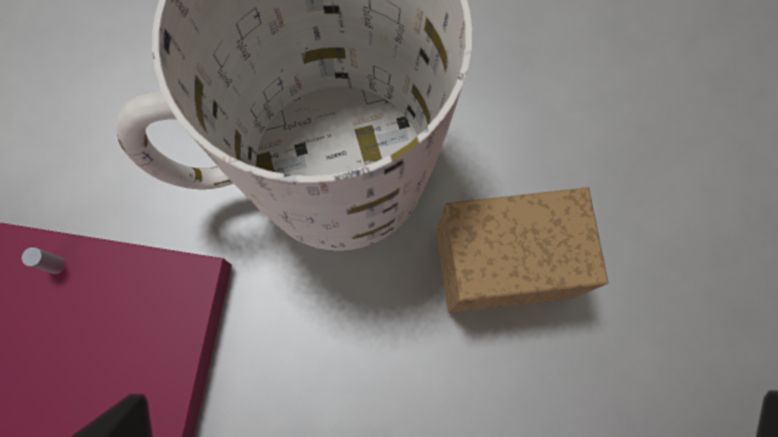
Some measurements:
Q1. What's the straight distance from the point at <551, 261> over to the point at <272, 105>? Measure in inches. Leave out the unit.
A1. 6.1

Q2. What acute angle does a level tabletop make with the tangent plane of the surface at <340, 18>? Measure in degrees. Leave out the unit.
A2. 87

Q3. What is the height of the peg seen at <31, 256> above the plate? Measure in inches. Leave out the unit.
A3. 0.8

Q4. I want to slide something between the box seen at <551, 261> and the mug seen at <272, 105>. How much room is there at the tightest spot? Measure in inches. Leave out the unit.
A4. 0.5

